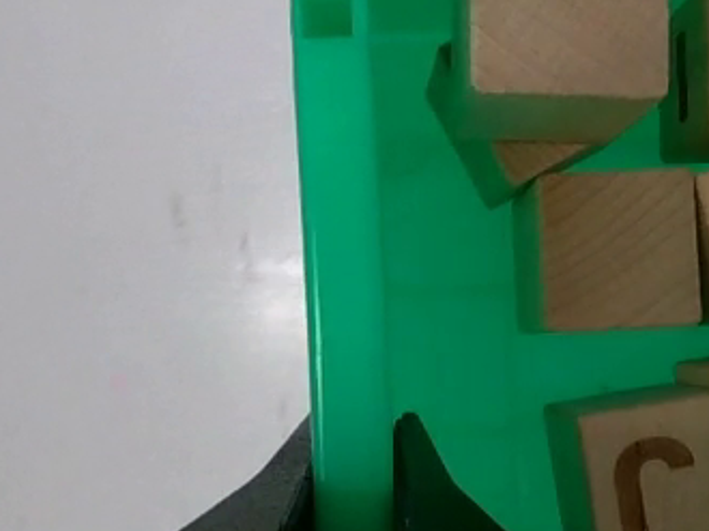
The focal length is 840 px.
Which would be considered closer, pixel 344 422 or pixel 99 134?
pixel 344 422

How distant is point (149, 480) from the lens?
0.297 metres

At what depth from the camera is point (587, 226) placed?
0.185 metres

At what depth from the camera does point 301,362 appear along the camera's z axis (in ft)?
0.923

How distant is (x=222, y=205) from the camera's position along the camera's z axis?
293 millimetres

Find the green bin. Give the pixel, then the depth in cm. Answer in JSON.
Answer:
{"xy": [353, 231], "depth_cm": 11.2}

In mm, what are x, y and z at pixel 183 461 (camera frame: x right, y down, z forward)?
(-59, 68, 293)

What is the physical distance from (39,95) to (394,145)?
16.6 centimetres

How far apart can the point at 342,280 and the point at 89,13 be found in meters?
0.241

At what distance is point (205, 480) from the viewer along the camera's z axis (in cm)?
29.0

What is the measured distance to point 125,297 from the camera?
11.93 inches

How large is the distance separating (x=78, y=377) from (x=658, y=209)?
0.214 meters

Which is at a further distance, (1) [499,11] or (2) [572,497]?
(2) [572,497]

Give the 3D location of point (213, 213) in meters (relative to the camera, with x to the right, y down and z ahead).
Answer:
(-0.048, -0.017, 0.294)

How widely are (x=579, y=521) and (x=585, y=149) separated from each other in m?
0.085

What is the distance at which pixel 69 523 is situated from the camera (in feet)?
1.004

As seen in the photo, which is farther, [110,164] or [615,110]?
[110,164]

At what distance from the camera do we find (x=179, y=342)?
0.296 m
